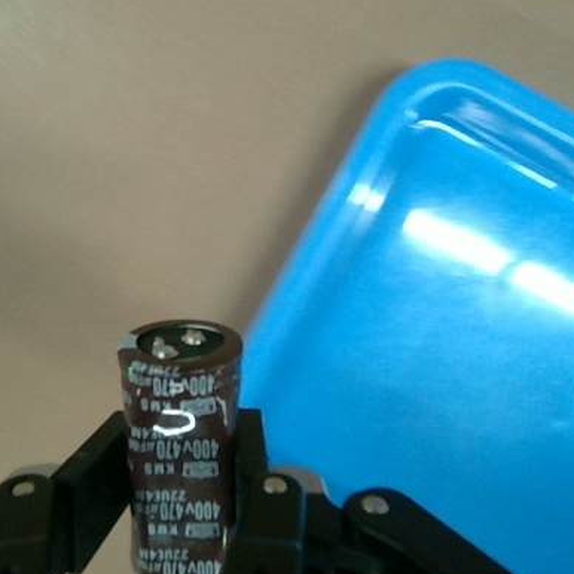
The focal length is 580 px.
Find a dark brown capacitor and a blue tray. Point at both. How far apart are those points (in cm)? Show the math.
Dark brown capacitor: pixel (180, 402), depth ≈ 12.6 cm
Blue tray: pixel (510, 371), depth ≈ 29.5 cm
Offset in the image plane ≈ 16.2 cm
Depth offset = 29.5 − 12.6 = 16.9 cm
Total distance = √(offset in the image plane² + depth offset²) = √(16.2² + 16.9²) = 23.4 cm
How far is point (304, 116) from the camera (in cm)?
29.6
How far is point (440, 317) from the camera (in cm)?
29.5
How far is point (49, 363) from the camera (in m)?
0.31
